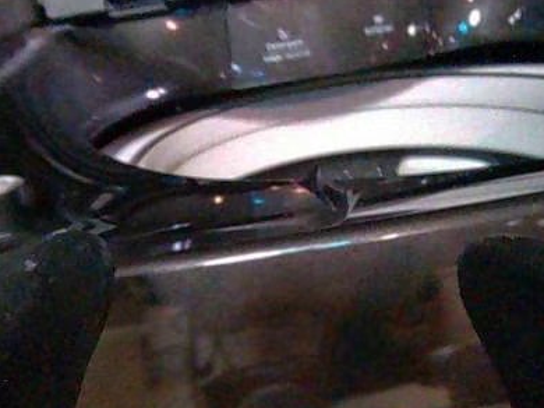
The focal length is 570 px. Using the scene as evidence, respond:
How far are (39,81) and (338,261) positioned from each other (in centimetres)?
28.3

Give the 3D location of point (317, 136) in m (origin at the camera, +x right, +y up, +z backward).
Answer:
(0.046, 0.070, -0.590)

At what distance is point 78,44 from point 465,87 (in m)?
0.368

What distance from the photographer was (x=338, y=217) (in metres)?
0.139

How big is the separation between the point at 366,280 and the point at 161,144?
37.2cm

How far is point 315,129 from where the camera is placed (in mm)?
585

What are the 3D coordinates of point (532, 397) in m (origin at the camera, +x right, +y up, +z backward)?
(0.039, -0.029, -0.088)

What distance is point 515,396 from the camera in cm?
9.3

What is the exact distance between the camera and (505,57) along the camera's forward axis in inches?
21.33

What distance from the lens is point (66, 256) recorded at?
0.085m

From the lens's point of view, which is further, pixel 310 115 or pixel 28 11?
pixel 310 115

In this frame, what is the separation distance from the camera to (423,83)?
0.573 m

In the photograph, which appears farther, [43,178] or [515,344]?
[43,178]

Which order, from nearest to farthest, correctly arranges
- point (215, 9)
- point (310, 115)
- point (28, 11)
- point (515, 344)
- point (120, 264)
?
point (515, 344), point (120, 264), point (28, 11), point (215, 9), point (310, 115)

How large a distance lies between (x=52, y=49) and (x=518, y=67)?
413 mm

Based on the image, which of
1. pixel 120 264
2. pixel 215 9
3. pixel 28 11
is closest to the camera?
pixel 120 264

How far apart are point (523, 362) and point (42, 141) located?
0.246m

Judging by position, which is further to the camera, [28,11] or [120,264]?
[28,11]

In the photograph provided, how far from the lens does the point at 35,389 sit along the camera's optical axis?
71mm

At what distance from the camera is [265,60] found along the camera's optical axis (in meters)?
0.514

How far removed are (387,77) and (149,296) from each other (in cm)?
47.8

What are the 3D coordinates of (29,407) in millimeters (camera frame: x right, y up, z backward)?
(-30, -25, -70)

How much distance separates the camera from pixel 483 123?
58.5 cm
